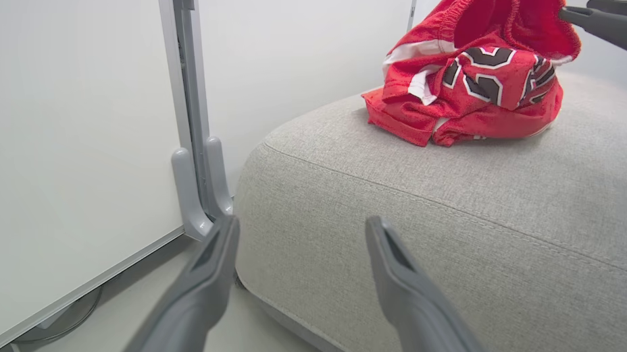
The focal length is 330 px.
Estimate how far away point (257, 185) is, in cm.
41.3
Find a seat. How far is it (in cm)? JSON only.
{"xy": [488, 206], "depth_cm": 28.6}
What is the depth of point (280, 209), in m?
0.388
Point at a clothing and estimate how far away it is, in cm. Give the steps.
Location: (475, 71)
Edge pixels: (382, 69), (580, 47)
Size in pixels = sqrt((580 - 382)**2 + (69 - 47)**2) = 199 px
Physical size ~ 18.9 cm
Depth = focal length * physical size / size in pixels = 330 * 18.9 / 199 = 31.3 cm
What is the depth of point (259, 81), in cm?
73.6
